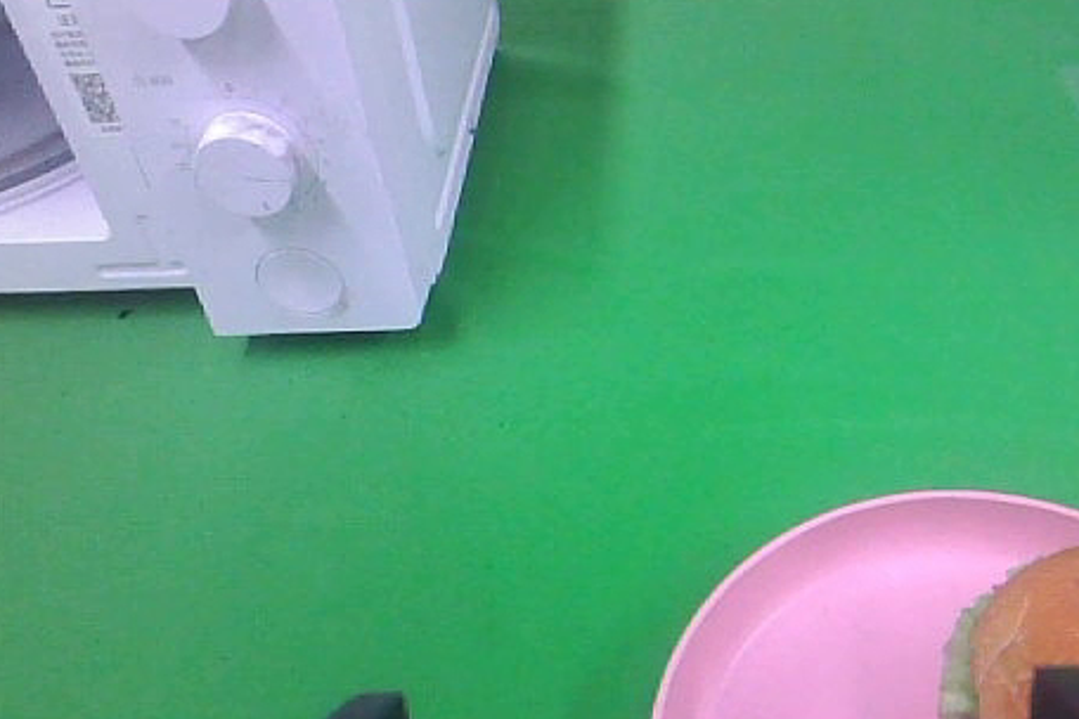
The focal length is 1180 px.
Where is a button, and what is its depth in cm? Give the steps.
Pixel: (296, 280)
Edges: (259, 282), (341, 282)
Apparent span = 341 - 259 = 82 px
Actual span ≈ 3.5 cm
Depth = focal length × actual span / apparent span = 1180 × 3.5 / 82 = 50.4 cm
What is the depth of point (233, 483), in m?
0.489
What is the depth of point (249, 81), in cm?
43.7
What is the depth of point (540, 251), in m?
0.585
